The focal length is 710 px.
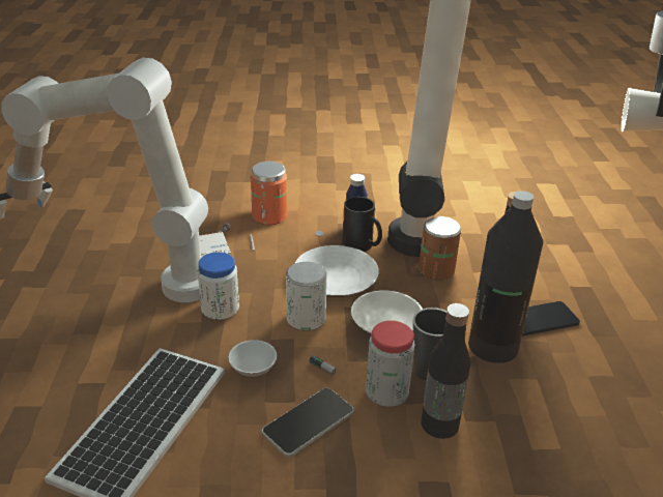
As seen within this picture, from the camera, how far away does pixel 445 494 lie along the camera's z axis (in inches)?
40.25

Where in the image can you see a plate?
(344, 268)

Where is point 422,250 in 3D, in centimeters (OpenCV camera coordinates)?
(18.2, 0.3, 143.7)

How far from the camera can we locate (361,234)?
1499 millimetres

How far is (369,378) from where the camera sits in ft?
3.760

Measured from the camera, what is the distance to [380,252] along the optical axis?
1.528 m

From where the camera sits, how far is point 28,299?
136.1 cm

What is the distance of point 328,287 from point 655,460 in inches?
25.09

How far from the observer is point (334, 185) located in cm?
176.5

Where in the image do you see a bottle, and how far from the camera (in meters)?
(448,377), 1.035 meters

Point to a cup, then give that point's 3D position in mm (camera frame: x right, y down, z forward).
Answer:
[647,112], at (586, -253, 1340)

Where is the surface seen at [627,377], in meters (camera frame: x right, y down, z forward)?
(0.504, 0.220, 1.232)

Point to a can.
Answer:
(439, 247)

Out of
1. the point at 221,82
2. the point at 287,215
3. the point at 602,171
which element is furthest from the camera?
the point at 221,82

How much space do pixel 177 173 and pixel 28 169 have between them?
11.65 inches

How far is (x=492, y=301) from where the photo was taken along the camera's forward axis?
118.7cm

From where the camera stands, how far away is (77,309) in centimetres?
134.2

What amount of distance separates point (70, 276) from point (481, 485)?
88.7cm

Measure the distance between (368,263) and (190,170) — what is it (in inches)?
24.03

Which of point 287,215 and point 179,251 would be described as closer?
point 179,251
